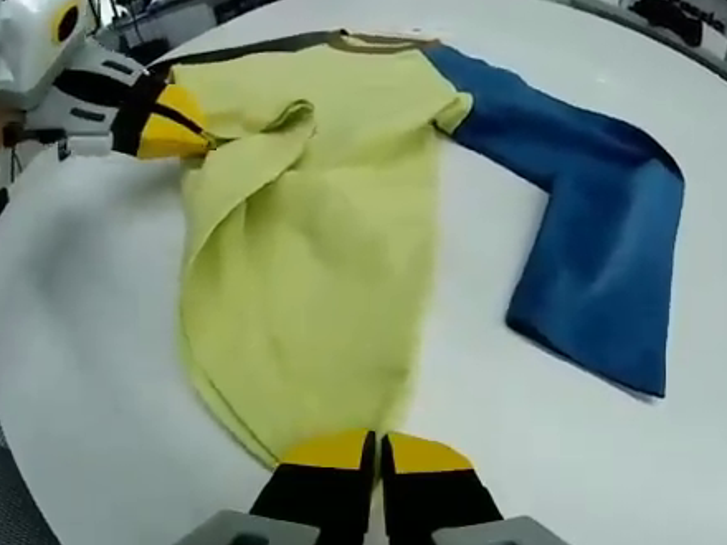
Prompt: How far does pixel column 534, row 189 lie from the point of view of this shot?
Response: 18.5 centimetres

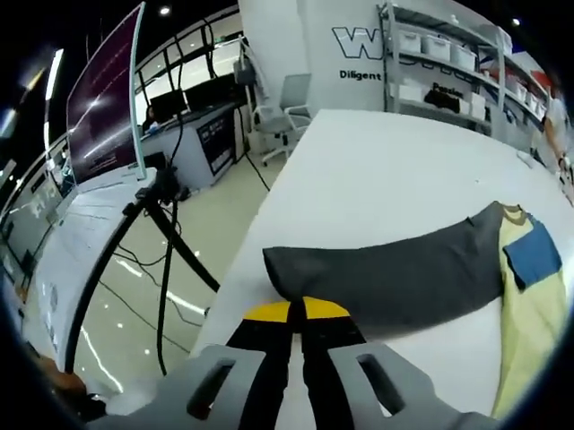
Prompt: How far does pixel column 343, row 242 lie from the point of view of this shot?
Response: 23.7 centimetres

